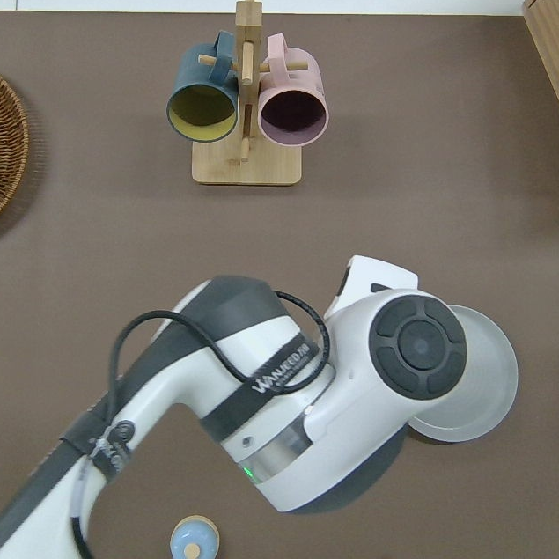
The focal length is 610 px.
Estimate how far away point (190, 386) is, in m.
0.412
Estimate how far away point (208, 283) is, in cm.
43.5
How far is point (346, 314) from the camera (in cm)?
44.8
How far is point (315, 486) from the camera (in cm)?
39.8
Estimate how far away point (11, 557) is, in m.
0.336
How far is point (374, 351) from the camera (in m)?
0.383
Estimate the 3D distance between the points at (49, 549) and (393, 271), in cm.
35.0
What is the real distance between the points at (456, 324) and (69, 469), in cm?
26.0
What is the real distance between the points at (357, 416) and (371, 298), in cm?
8.0
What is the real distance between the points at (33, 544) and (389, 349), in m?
0.234
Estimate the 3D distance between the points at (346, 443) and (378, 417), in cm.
2.8
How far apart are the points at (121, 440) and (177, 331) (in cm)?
7.7
